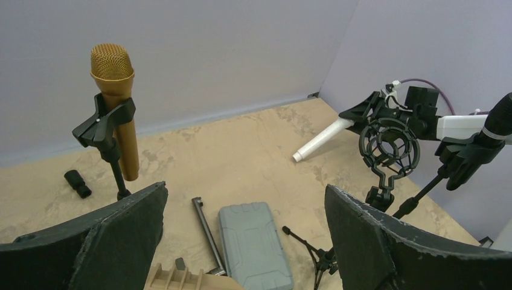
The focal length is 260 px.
<question>When the stand at (x=93, y=133) is dragged toward the photo's centre, which side of it trails, right or left?</question>
<answer>left</answer>
<question>If only the left half of the picture were kept, would the gold microphone be cropped out?</question>
<answer>no</answer>
